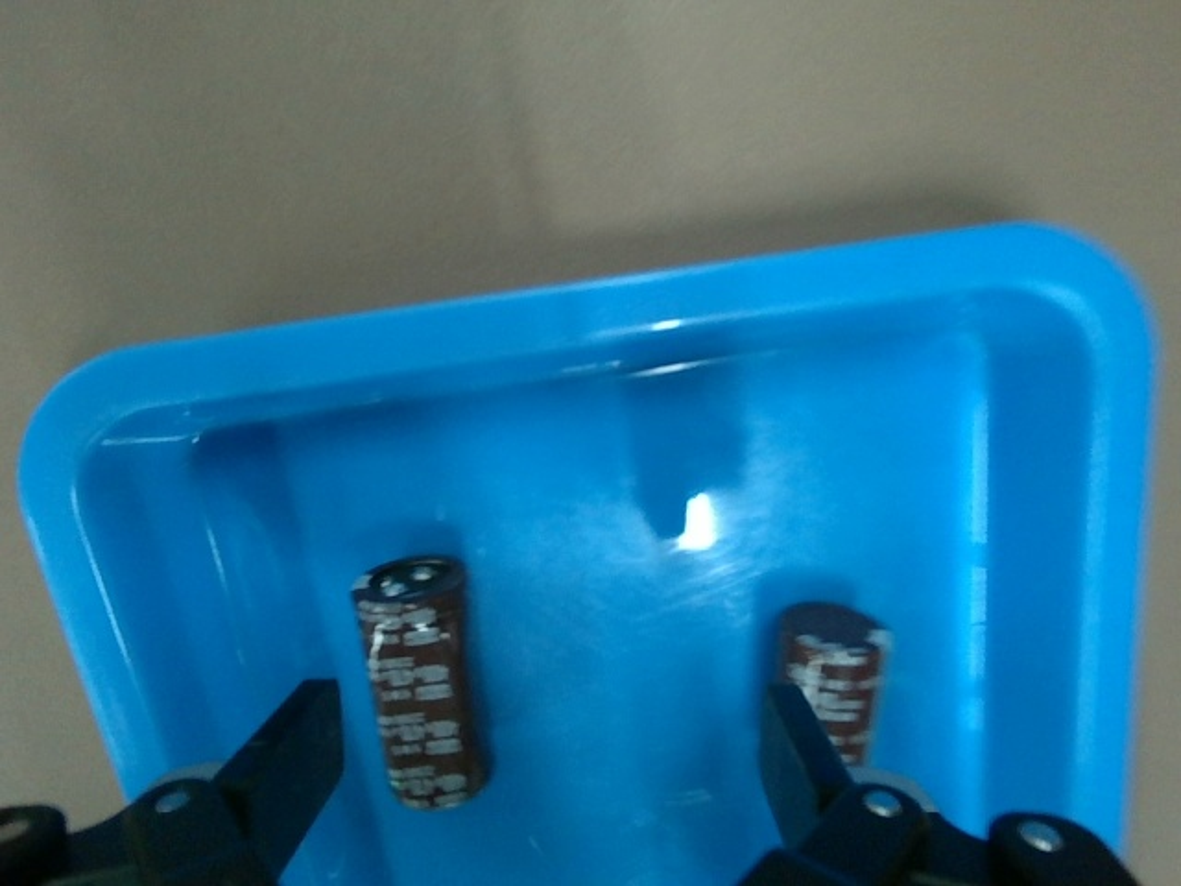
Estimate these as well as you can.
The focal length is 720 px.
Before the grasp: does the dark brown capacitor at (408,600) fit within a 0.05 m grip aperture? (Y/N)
Y

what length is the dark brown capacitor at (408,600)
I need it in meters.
0.066 m

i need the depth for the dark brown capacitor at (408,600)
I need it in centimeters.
17.3 cm

